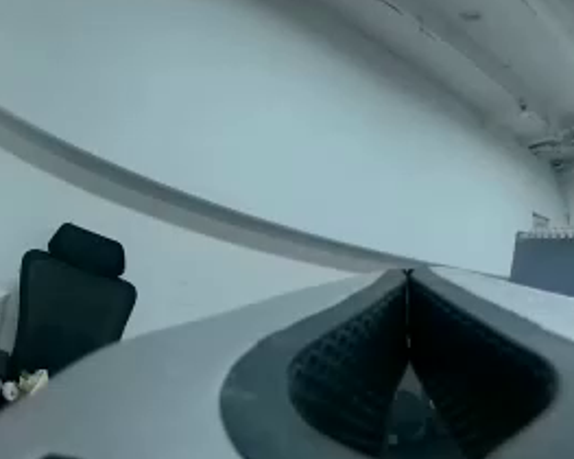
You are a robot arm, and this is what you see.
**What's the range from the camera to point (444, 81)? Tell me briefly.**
2.61 metres or so.

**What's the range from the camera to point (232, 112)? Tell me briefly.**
1.89 metres or so.

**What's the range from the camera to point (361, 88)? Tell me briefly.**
2.28 metres or so.

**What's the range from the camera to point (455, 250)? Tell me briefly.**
2.50 metres or so.

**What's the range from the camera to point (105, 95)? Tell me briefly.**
1.63 metres or so.

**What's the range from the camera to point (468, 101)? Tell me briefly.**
2.78 metres or so.

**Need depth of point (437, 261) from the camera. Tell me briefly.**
Its depth is about 2.41 metres.

